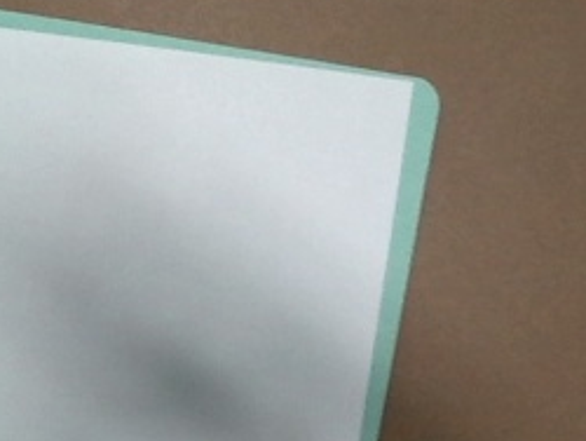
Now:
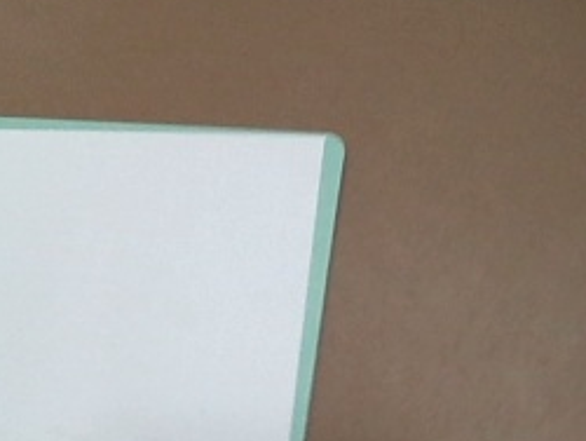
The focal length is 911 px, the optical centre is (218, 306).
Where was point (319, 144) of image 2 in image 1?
[405, 91]
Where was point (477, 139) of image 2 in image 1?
out of view
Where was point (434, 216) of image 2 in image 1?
[550, 205]
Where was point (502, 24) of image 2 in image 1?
out of view
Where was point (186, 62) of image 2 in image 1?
out of view
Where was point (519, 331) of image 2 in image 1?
out of view
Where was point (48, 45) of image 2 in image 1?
out of view
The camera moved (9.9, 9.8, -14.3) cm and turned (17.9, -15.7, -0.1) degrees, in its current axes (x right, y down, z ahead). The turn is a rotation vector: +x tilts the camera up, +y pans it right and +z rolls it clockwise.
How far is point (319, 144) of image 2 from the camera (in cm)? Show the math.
Same point in image 1: (405, 91)
Lens distortion: small
Corrected for the turn = (405, 91) rotated by (-17.9, 15.7, 0.1) degrees = (681, 375)
Disparity in x = 681 - 319 = 362 px
Pixels from centre = 681 - 218 = 463 px
Depth = (focal length * move right - pixels from centre * move ahead) / disparity = (911 * 9.9 - 463 * (-14.3)) / 362 = (9018.9 - (-6620.9)) / 362 = 15639.8 / 362 = 43.2 cm
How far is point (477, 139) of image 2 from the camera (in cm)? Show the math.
Same point in image 1: out of view, so can't triangulate
Estimated depth ≈ 41.3 cm
